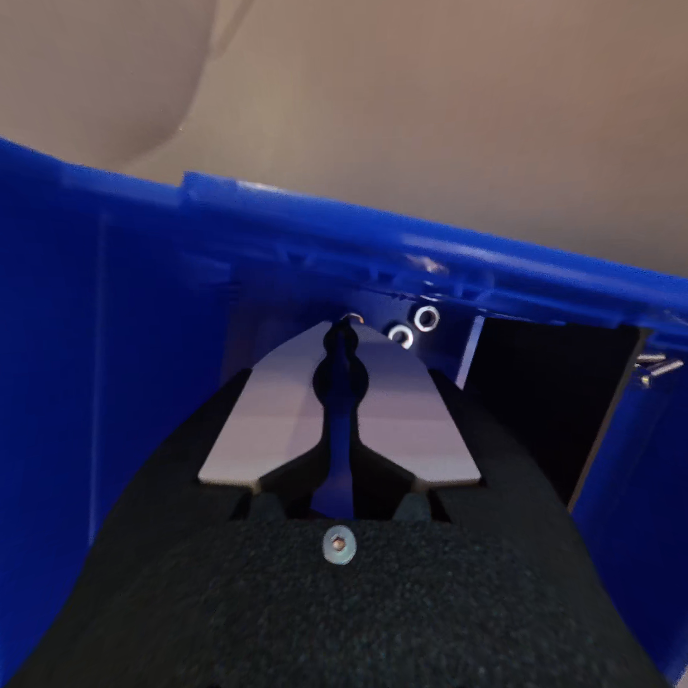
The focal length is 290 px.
Is the gap between the camera and pixel (x=276, y=304) smaller than 30 cm?
Yep
Find the real distance, not the image one, between pixel (x=63, y=310) and pixel (x=205, y=27).
The direct distance between pixel (x=63, y=310) and pixel (x=205, y=27) works out to 14.0 cm.
Camera-to-pixel (x=205, y=27) range?
From where the picture was taken, pixel (x=205, y=27) is about 12.3 cm away.
I'm trying to tell which is farther from the camera, pixel (x=682, y=378) or pixel (x=63, y=310).
In terms of distance to the camera, between pixel (x=682, y=378) and pixel (x=63, y=310) the larger belongs to pixel (x=682, y=378).
How far are pixel (x=682, y=378) and pixel (x=137, y=280) from each other?
distance from pixel (x=682, y=378) to pixel (x=137, y=280) is roughly 26.6 cm
Looking at this photo, what's the depth of pixel (x=137, y=280)?
From the lens, pixel (x=137, y=280) is about 8.1 cm away.
